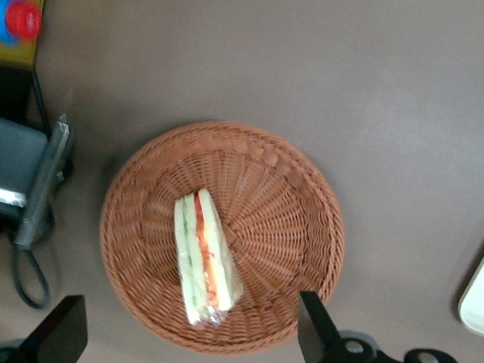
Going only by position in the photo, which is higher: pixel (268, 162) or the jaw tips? Pixel (268, 162)
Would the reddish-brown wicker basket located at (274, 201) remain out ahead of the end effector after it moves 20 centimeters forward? Yes
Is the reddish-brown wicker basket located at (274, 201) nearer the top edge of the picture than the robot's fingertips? Yes
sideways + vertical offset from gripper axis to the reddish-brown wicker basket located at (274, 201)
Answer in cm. 5.4 centimeters to the right; 2.9 centimeters down
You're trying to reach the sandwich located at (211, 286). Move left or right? Left
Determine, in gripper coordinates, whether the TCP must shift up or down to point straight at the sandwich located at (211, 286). Down
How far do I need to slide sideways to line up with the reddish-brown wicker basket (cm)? 5.4 centimeters to the right
